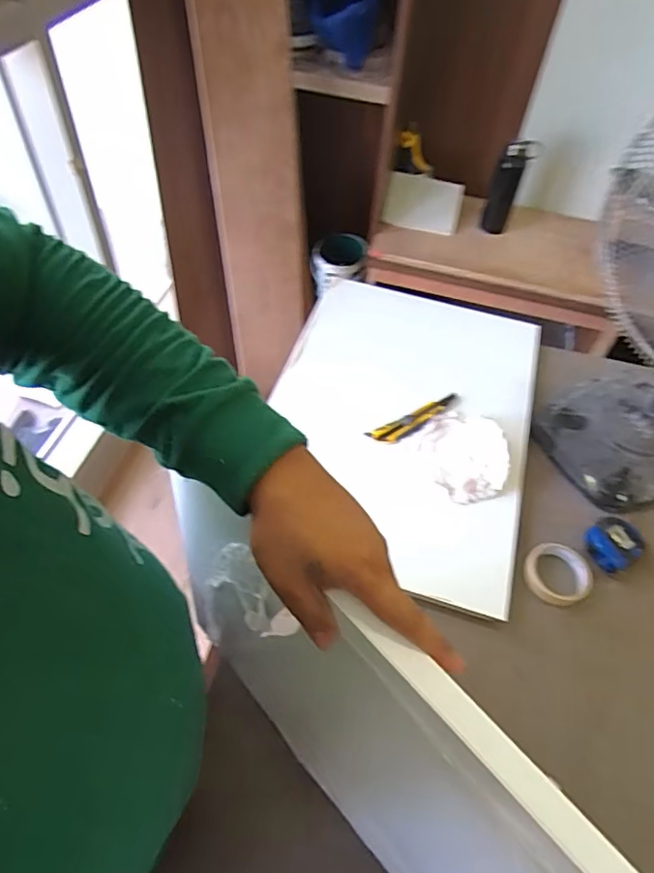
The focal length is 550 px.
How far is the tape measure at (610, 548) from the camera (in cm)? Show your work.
Edges: (596, 521), (632, 564)
True span across the view ≈ 8.8 cm
Span in pixels = sqrt((632 - 596)^2 + (564 - 521)^2) = 56 px
Distance = focal length * true span / span in pixels = 550 * 8.8 / 56 = 86.4 cm
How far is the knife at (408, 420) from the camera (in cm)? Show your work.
Edges: (371, 438), (458, 396)
True span across the view ≈ 16.8 cm
Span in pixels = sqrt((458 - 371)^2 + (438 - 396)^2) = 97 px
Distance = focal length * true span / span in pixels = 550 * 16.8 / 97 = 95.3 cm
